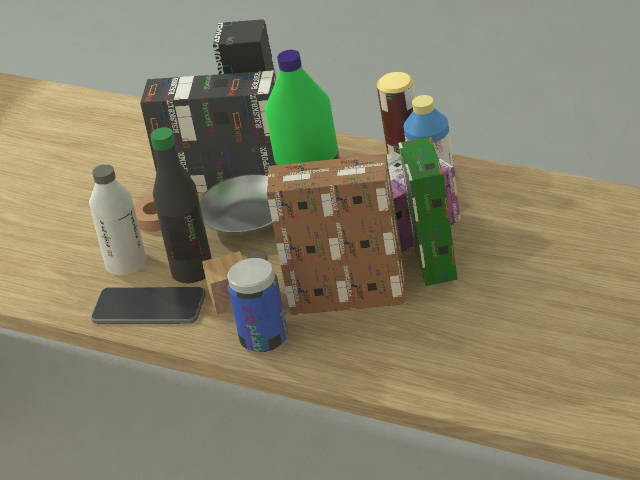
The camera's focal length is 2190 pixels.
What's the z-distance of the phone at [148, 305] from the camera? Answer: 2.99 metres
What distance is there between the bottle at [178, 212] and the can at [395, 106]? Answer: 0.37 metres
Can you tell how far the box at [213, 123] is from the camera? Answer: 3.13 metres
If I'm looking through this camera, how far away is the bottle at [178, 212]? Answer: 2.96 metres
